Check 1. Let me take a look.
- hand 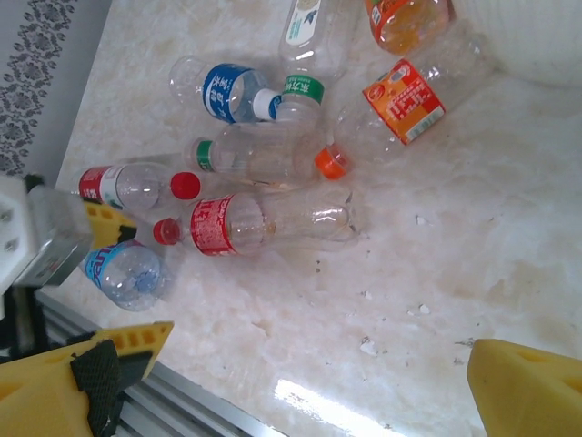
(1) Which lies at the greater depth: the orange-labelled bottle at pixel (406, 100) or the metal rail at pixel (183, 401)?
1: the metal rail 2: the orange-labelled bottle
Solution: 1
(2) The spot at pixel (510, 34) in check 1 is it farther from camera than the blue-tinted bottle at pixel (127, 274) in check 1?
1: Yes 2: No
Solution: 2
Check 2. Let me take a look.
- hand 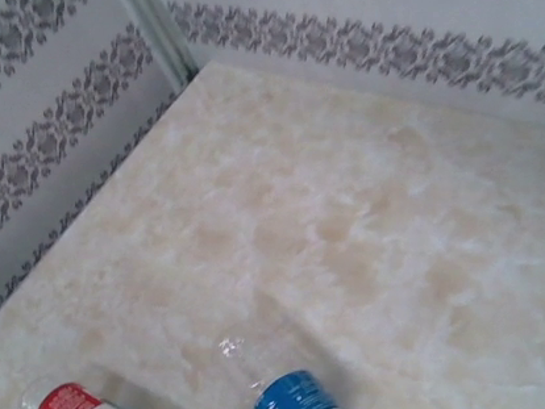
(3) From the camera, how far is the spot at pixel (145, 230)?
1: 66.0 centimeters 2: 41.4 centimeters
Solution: 1
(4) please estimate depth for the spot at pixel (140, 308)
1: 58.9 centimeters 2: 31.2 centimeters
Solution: 1
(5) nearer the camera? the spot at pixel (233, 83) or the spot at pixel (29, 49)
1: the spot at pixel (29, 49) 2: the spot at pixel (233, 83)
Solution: 1
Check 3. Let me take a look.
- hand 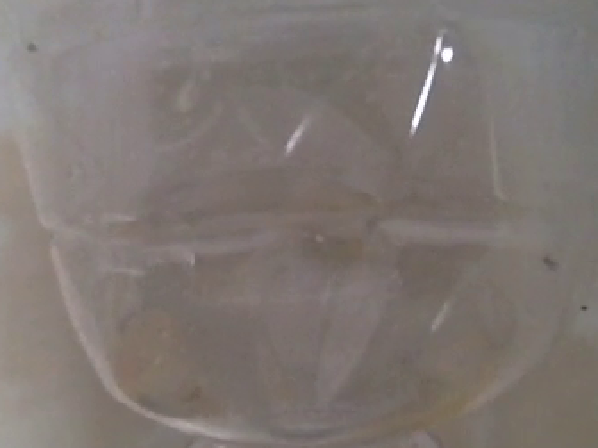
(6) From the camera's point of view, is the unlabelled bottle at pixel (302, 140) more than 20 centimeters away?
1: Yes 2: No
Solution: 2
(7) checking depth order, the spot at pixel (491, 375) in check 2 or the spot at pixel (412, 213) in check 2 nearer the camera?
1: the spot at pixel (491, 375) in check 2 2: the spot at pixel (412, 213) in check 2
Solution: 1
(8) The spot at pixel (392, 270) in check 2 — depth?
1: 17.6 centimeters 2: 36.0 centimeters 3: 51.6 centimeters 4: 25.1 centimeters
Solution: 3
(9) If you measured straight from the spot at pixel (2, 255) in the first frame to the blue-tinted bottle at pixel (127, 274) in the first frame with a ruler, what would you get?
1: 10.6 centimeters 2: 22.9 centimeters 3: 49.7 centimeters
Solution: 2
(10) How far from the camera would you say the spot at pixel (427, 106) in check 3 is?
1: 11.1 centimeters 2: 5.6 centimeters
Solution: 1
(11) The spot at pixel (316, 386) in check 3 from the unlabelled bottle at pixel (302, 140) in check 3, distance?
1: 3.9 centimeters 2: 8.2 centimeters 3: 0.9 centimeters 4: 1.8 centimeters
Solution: 1
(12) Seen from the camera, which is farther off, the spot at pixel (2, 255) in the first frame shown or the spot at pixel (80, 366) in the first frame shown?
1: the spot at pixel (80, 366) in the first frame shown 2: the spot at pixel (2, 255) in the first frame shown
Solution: 2
